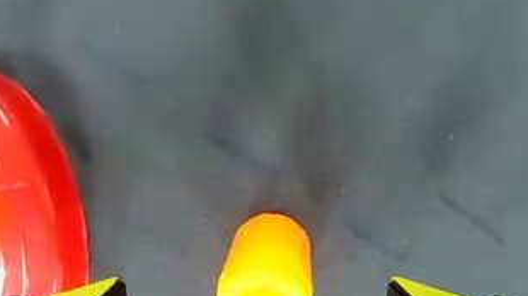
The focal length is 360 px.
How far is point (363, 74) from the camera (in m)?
0.14
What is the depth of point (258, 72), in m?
0.15
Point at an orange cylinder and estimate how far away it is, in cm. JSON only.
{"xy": [264, 279], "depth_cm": 9.7}
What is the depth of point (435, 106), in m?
0.14
